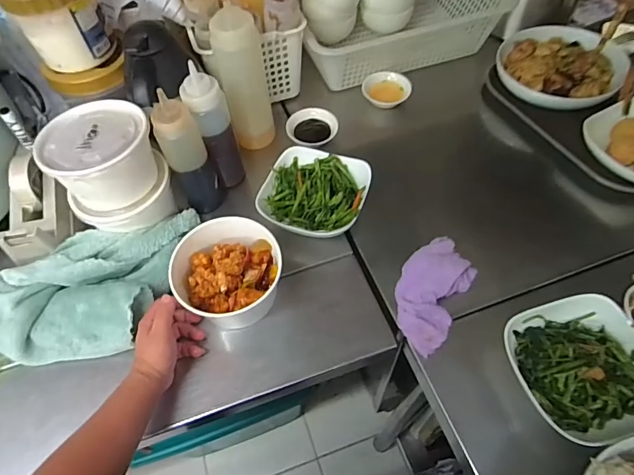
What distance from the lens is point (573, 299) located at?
0.545m

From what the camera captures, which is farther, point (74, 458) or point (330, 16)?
point (330, 16)

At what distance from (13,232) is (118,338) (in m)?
0.214

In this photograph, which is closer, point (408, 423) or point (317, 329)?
point (317, 329)

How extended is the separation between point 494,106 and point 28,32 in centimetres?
74.5

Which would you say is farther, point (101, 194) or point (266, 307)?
point (266, 307)

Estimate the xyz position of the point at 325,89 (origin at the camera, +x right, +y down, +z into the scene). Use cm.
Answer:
(1.5, -28.6, 82.2)

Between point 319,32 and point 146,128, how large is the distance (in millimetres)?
487

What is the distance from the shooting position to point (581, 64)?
73.7 cm

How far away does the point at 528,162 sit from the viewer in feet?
2.373

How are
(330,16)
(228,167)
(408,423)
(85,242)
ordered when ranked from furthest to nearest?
(408,423)
(330,16)
(228,167)
(85,242)

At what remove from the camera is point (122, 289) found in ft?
1.702

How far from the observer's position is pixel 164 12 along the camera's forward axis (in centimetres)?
66.5

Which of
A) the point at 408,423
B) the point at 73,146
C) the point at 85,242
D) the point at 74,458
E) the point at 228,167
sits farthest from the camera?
the point at 408,423

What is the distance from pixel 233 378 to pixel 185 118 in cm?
34.0

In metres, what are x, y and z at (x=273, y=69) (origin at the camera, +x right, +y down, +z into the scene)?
(-0.076, -0.290, 0.733)

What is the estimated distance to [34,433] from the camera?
49.7 cm

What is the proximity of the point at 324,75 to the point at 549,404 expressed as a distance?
63.3cm

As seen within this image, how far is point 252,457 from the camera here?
121.3cm

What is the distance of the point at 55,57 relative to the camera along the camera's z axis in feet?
1.936

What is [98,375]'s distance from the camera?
1.700ft

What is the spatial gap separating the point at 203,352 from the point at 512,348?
1.222ft

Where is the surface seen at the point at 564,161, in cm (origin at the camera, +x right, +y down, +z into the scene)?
(38.7, -12.1, 68.8)
